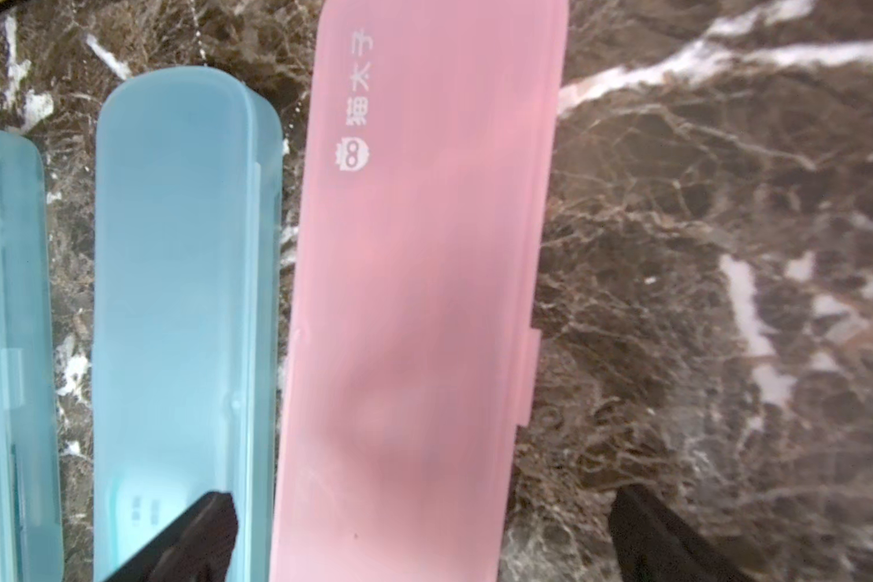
Would the blue lid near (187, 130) appear on the left or right if this photo were shown mirrored? Format: JSON
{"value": "right"}
Would you disagree or agree that, from the camera's view, the blue lid is not on the gripper's right? Format: JSON
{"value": "agree"}
